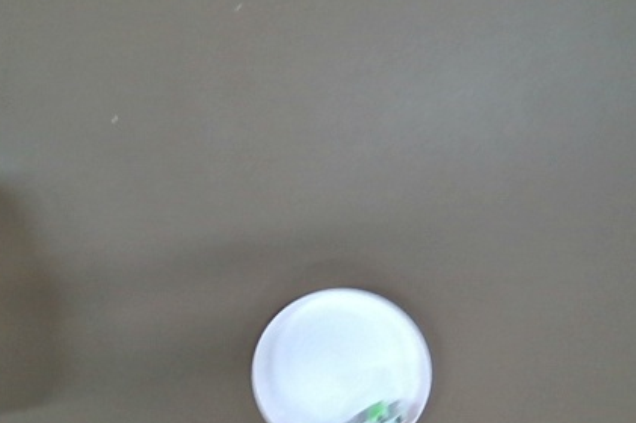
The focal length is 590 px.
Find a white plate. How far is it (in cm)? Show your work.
Pixel: (342, 351)
Opposite edges: (253, 373), (431, 373)
Span in pixels = 431 - 253 = 178 px
True span: about 18.6 cm
Distance = focal length * true span / span in pixels = 590 * 18.6 / 178 = 61.7 cm
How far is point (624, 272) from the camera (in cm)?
59.6
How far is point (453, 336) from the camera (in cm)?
61.4
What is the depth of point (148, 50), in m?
0.580
